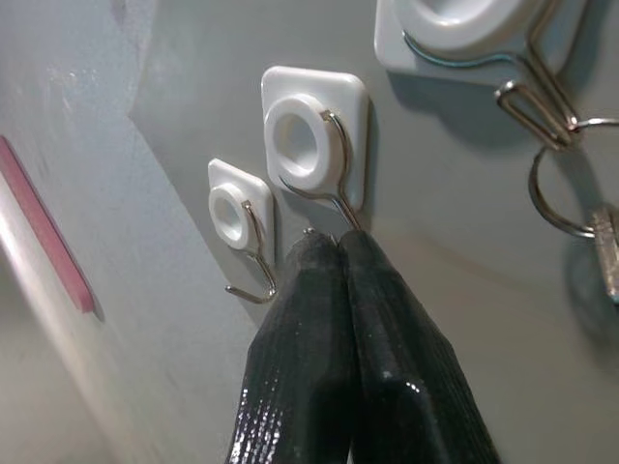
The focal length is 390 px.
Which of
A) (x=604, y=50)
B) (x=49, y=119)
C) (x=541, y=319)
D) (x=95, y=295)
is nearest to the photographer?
(x=604, y=50)

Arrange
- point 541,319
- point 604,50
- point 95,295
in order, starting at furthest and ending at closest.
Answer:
point 95,295, point 541,319, point 604,50

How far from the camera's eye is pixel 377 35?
93 millimetres

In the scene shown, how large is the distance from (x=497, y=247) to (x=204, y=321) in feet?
0.74

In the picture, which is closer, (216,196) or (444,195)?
(444,195)

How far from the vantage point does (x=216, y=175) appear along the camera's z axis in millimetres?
169

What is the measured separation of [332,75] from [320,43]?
10 mm

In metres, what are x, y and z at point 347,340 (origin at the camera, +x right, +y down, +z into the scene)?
(0.006, 0.018, 0.061)

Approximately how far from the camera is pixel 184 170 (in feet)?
0.67

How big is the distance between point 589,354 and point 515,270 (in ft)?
0.08

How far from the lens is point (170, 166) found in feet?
0.70

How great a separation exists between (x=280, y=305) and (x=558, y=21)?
69 millimetres

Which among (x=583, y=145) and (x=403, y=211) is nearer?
(x=583, y=145)

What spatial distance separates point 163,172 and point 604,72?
20.6 centimetres

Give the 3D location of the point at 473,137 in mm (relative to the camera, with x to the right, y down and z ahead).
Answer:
(37, -20, 89)

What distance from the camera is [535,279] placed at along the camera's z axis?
0.09 m

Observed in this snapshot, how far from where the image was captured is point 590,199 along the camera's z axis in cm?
7.7

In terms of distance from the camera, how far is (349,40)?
10.0 cm

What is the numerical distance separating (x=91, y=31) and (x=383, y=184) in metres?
0.21

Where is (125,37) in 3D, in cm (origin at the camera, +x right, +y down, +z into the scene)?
(-9.3, -9.6, 19.8)

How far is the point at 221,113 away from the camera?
0.16 meters

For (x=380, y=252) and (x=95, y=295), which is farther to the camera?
(x=95, y=295)

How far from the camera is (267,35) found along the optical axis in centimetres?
12.5
